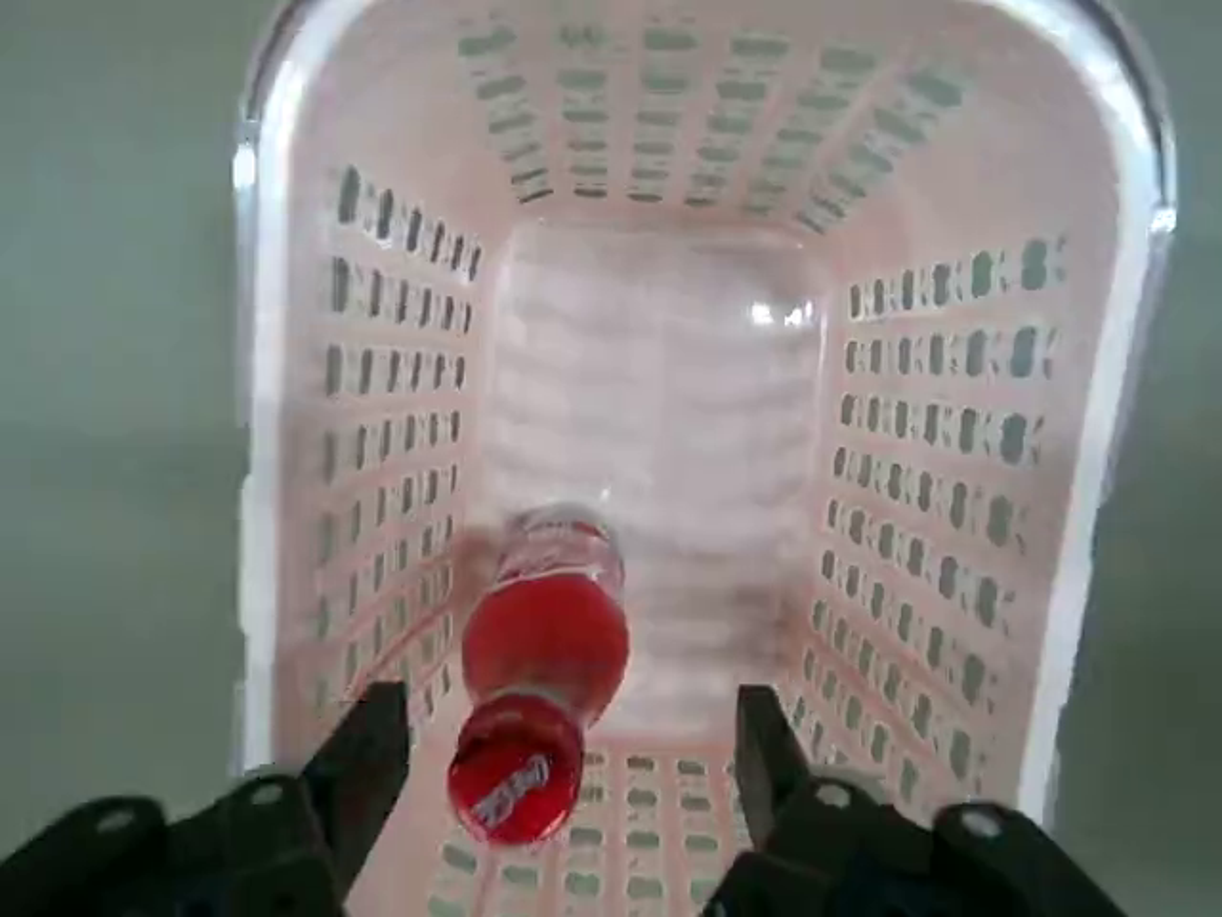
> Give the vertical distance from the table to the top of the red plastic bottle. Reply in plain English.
It reaches 18.8 centimetres.
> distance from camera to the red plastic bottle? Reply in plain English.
19.8 centimetres from the camera.
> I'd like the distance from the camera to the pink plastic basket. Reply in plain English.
31.6 centimetres or so.
